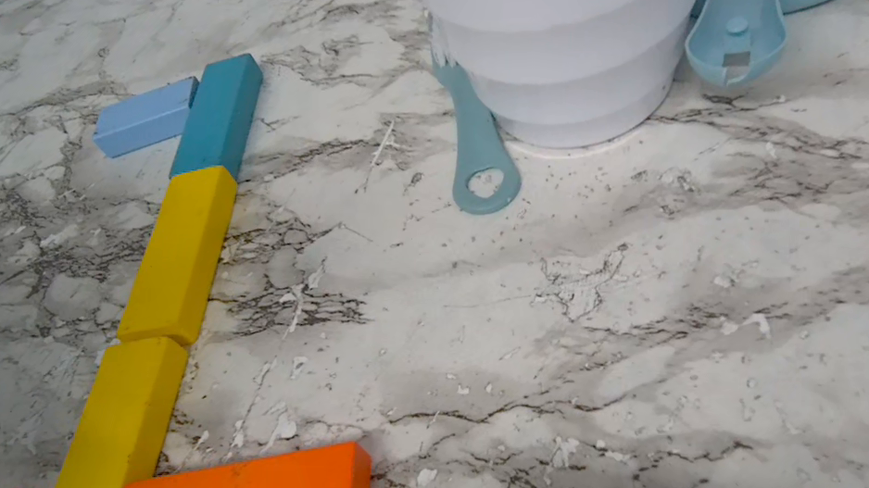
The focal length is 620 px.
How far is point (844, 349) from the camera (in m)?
0.204
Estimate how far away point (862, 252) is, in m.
0.221
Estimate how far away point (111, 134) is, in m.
0.353
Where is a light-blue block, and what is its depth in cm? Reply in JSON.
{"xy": [147, 118], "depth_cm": 35.1}
